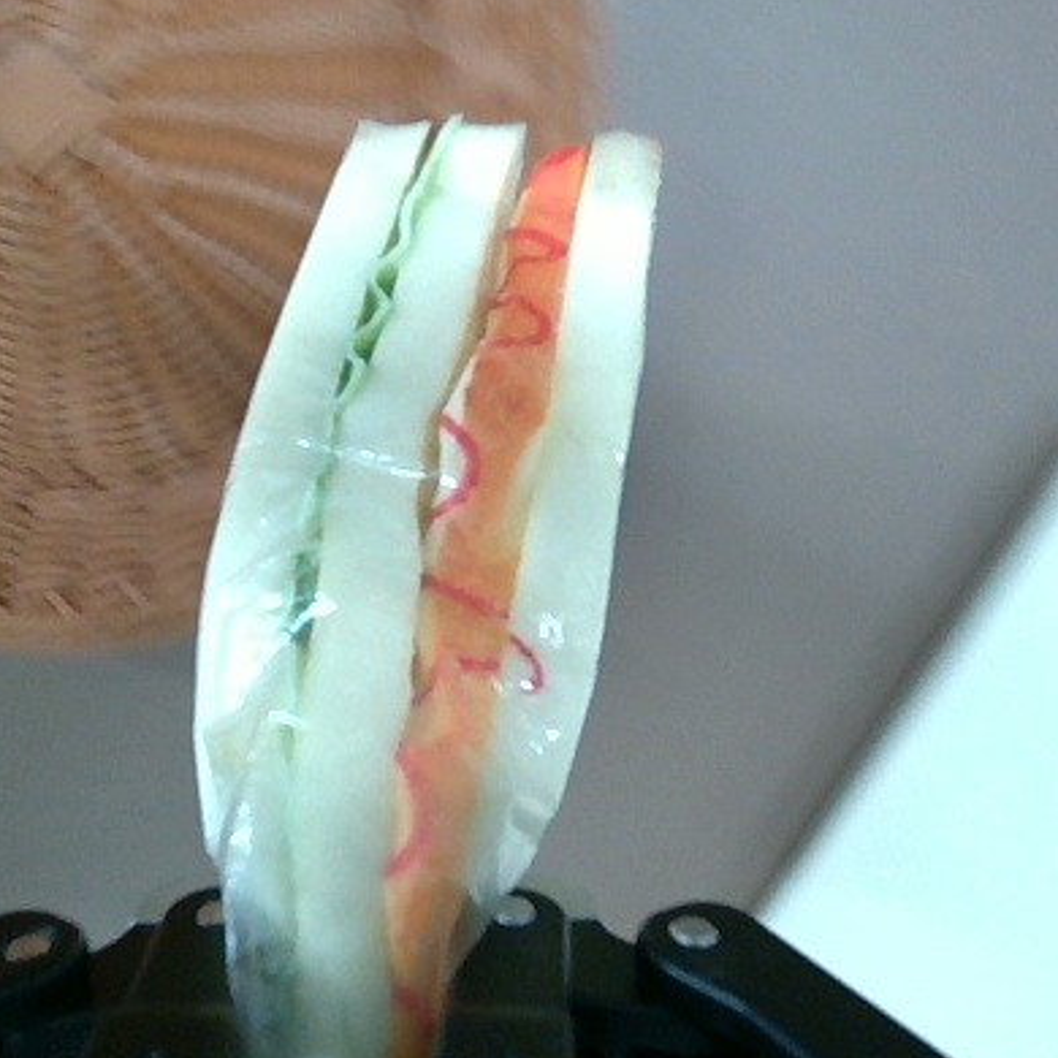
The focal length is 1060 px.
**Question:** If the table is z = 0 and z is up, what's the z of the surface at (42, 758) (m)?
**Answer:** 0.00m

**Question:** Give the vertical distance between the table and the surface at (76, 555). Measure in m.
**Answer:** 0.04m

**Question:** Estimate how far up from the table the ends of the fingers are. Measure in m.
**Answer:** 0.18m

